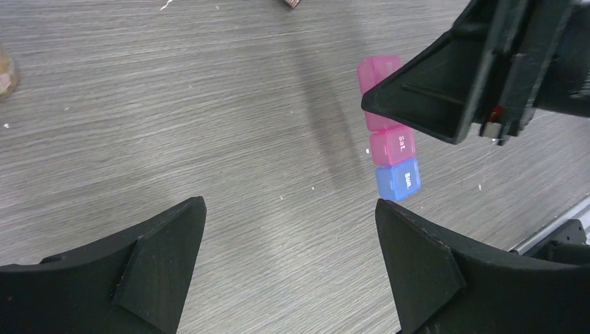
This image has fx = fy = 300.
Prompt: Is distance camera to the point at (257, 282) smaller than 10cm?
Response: No

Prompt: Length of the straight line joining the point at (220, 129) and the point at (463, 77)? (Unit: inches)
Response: Close to 7.5in.

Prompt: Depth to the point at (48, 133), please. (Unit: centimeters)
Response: About 21.5cm.

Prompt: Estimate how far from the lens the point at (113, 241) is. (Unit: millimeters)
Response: About 89mm.

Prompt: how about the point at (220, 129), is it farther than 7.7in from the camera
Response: Yes

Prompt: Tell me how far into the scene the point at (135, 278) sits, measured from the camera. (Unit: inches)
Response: Somewhere near 3.3in.

